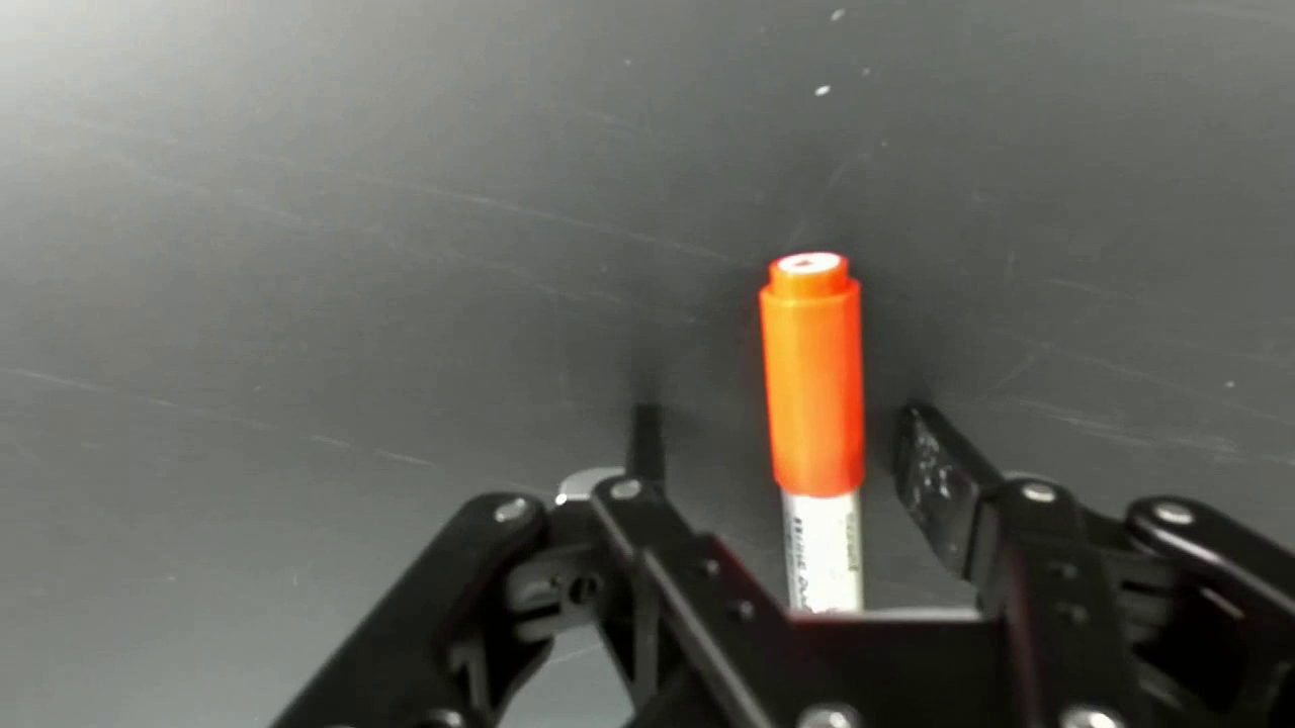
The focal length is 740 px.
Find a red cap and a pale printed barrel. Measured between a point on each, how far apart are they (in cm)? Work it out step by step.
Red cap: pixel (812, 374), depth ≈ 14.7 cm
Pale printed barrel: pixel (825, 551), depth ≈ 16.4 cm
Difference across the image ≈ 4.0 cm
Depth difference = 16.4 − 14.7 = 1.7 cm
Straight-line distance = √(difference across the image² + depth difference²) = √(4.0² + 1.7²) = 4.3 cm
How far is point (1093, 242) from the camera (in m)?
0.15
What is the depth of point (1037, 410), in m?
0.17
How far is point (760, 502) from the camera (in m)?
0.18
